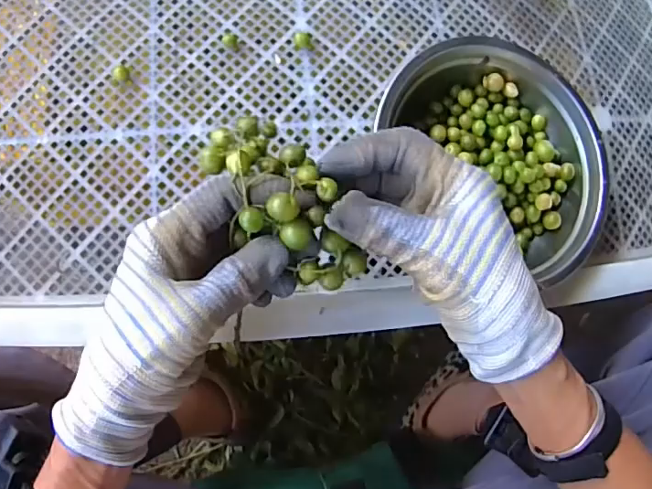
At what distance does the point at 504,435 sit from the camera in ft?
1.24

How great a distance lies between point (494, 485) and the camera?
0.44 metres

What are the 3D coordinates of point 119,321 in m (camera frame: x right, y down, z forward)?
(-0.096, 0.038, 0.251)

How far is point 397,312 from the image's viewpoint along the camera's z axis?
36.6cm

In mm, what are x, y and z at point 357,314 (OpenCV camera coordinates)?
(21, 45, 361)

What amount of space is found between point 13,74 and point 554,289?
17.24 inches

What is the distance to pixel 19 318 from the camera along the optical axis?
1.039ft

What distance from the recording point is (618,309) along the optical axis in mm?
792

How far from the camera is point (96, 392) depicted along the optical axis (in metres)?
0.24

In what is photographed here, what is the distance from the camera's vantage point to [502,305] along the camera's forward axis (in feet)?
0.90

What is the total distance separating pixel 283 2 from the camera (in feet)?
1.38

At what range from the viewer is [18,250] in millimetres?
360

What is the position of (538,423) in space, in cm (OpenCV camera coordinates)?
(13.3, 11.0, 31.6)
